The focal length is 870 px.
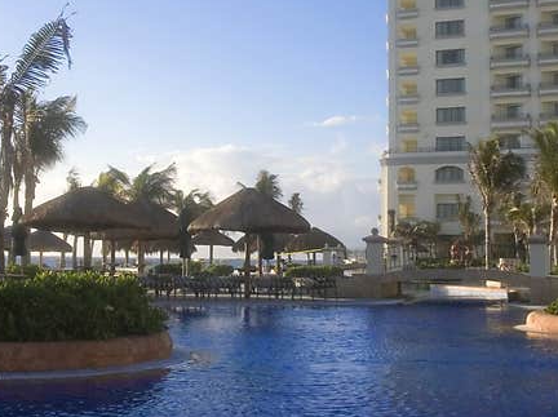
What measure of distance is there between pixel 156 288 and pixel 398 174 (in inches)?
1626

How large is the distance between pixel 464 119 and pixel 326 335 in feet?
166

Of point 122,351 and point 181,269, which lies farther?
point 181,269

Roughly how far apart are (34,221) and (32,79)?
8316mm

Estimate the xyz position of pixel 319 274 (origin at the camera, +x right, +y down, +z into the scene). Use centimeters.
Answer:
(175, 286, 3815)

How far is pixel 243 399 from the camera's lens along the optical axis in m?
10.4

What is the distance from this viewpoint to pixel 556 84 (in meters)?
65.0

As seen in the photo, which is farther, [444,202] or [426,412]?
[444,202]

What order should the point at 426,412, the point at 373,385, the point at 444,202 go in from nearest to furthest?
the point at 426,412, the point at 373,385, the point at 444,202

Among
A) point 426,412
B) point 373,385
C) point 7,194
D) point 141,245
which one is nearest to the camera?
point 426,412

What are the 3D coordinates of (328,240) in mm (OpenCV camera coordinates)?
(2142, 1394, 38027)

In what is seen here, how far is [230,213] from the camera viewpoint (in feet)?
88.7

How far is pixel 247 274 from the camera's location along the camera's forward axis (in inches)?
1122

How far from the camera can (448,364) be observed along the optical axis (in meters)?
13.6

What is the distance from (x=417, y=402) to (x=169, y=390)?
303 centimetres

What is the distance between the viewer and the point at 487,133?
65.5m

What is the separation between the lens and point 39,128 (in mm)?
37559

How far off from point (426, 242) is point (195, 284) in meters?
36.7

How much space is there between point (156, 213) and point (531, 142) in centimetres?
4286

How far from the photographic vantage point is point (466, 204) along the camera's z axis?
6202 cm

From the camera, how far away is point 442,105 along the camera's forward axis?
6678cm

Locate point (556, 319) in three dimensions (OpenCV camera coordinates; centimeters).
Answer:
(566, 227, 1818)

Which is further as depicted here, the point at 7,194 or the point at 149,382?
the point at 7,194
